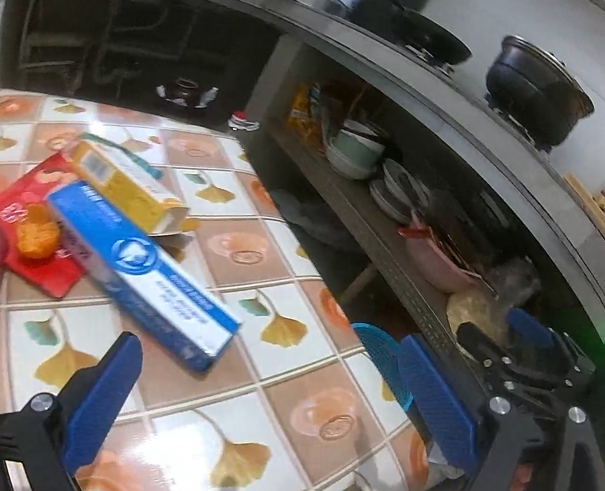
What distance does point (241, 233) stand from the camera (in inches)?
14.26

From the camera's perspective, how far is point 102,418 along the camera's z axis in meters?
0.069

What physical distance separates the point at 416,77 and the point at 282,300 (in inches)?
21.62

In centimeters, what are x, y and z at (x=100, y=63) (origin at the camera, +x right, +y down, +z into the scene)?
(-80.4, -76.4, 96.7)

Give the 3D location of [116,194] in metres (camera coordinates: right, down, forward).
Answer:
(-0.158, -0.045, 0.240)

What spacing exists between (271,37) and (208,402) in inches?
52.75

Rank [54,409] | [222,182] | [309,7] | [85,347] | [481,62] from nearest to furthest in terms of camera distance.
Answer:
[54,409]
[85,347]
[222,182]
[309,7]
[481,62]

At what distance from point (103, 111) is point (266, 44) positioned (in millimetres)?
1023

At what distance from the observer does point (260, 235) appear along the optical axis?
0.376 meters

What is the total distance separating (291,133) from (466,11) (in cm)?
89.9

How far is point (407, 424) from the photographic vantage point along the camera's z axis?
0.280 meters

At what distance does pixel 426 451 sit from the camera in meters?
0.271

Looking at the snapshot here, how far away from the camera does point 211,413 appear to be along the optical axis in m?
0.203

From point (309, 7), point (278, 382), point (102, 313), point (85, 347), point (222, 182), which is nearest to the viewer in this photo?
point (85, 347)

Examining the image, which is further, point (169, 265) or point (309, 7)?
point (309, 7)

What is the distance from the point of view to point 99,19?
84.4 cm

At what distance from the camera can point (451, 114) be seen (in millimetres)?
538

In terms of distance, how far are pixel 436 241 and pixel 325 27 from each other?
2.075 ft

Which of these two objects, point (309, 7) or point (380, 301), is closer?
point (309, 7)

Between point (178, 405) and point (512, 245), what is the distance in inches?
39.03

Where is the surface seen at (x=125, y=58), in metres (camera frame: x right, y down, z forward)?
(-0.707, -0.787, 1.008)

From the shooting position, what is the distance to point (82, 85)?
3.297 ft

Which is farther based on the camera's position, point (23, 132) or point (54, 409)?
point (23, 132)
